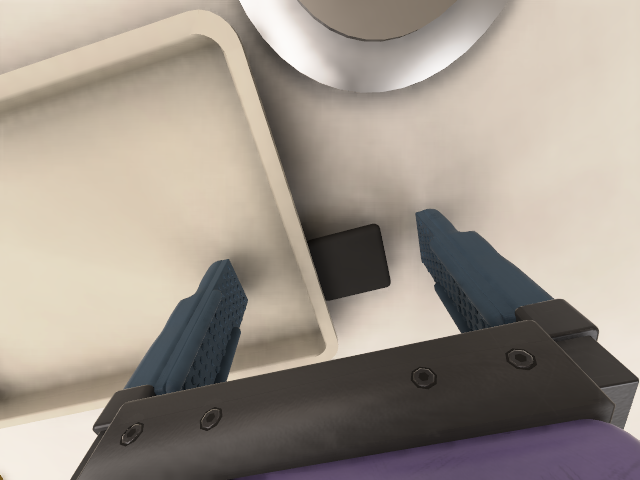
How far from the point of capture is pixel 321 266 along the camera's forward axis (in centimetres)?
15.0

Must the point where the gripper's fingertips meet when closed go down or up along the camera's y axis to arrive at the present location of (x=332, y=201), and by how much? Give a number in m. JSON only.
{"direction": "up", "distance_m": 0.030}

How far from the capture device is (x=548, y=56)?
4.92 inches

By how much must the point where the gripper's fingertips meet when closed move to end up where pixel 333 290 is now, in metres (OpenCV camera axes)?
(0.004, 0.017, 0.004)

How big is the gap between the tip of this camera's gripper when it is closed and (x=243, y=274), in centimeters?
4.9

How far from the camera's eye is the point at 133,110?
127mm

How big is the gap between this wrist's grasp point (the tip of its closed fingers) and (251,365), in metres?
0.077

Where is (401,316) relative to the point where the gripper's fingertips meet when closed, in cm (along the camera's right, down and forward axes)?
(4.8, 3.8, 3.4)

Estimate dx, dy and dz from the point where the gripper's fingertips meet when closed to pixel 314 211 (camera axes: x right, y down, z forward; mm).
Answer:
(-6, -25, 1)

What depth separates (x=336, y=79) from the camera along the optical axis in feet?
0.386

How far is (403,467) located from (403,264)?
5.20 inches

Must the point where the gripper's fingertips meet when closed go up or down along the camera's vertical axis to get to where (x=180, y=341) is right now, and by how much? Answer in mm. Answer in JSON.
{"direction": "down", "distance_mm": 25}

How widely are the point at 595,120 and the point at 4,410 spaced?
1.228 feet

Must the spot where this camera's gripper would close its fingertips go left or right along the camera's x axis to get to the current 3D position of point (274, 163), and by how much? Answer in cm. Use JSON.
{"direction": "left", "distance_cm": 2.1}

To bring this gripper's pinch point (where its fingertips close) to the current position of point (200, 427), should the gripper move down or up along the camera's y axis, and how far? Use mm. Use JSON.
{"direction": "down", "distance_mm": 28}

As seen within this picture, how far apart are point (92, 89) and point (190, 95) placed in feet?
0.128

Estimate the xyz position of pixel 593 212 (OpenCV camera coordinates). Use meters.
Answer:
(0.145, -0.015, 0.157)

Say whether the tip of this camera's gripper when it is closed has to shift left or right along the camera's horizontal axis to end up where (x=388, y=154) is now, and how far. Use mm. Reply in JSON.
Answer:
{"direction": "right", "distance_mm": 30}

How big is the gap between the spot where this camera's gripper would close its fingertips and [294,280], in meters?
0.027

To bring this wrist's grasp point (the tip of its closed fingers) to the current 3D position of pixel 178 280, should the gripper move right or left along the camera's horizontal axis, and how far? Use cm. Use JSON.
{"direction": "left", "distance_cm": 8.3}
